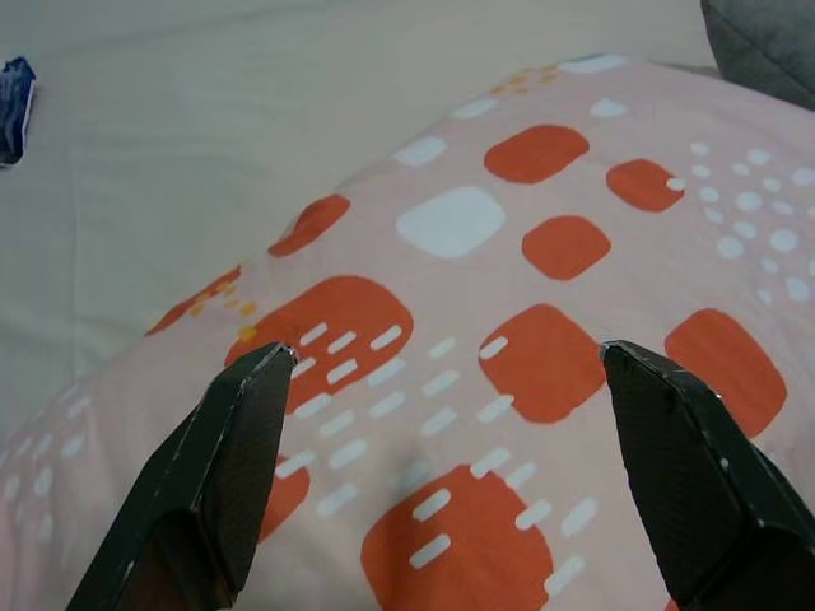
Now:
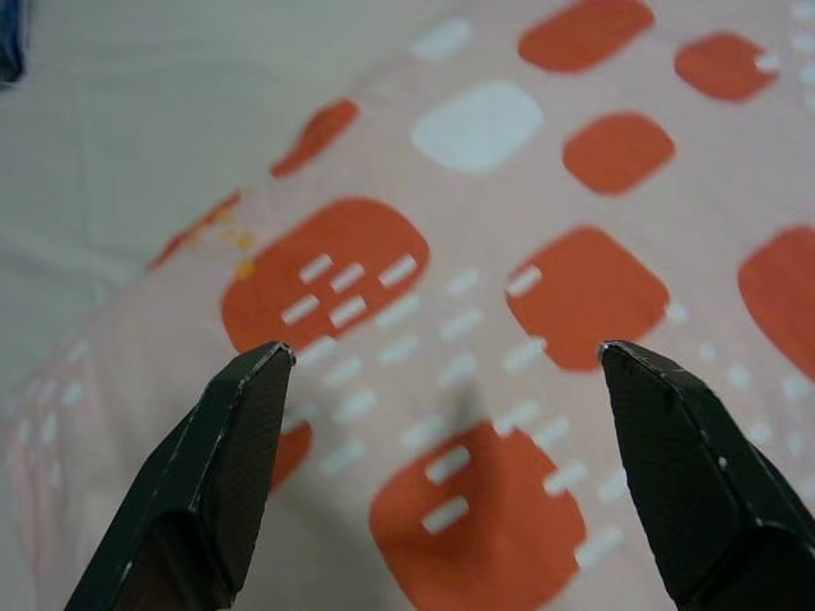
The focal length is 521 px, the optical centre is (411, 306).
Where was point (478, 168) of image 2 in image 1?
[453, 255]
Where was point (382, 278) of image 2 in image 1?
[373, 343]
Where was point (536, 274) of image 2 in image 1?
[503, 342]
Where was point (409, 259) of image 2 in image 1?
[396, 328]
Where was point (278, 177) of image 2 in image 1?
[277, 256]
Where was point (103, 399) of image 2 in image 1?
[104, 451]
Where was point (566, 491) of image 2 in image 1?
[534, 527]
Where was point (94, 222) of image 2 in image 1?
[77, 295]
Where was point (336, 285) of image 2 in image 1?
[332, 349]
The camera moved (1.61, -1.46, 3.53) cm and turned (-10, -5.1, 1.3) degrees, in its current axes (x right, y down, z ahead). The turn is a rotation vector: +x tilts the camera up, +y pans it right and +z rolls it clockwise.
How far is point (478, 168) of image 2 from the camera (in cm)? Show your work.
Match in image 1: (453, 255)
Lens distortion: small
Corrected for the turn = (453, 255) rotated by (10, 5.1, -1.3) degrees = (500, 158)
Parallax in x = 500 - 478 = 22 px
Pixels from centre = 500 - 411 = 89 px
Depth = (focal length * move right - pixels from centre * move ahead) / parallax = (521 * 1.61 - 89 * 3.53) / 22 = (838.81 - 314.17) / 22 = 524.64 / 22 = 23.8 cm
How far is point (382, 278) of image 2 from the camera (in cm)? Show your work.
Match in image 1: (373, 343)
Lens distortion: small
Corrected for the turn = (373, 343) rotated by (10, 5.1, -1.3) degrees = (419, 252)
Parallax in x = 419 - 382 = 37 px
Pixels from centre = 419 - 411 = 8 px
Depth = (focal length * move right - pixels from centre * move ahead) / parallax = (521 * 1.61 - 8 * 3.53) / 37 = (838.81 - 28.24) / 37 = 810.57 / 37 = 21.9 cm
